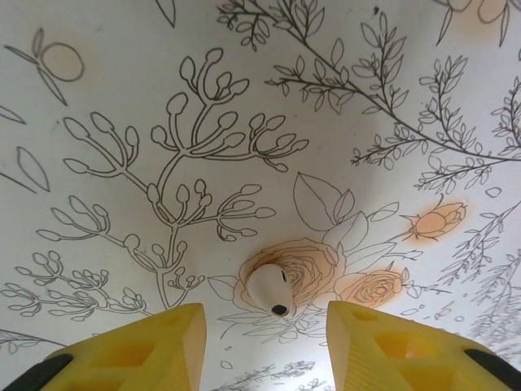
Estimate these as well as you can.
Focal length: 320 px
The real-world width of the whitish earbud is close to 1.7 cm.
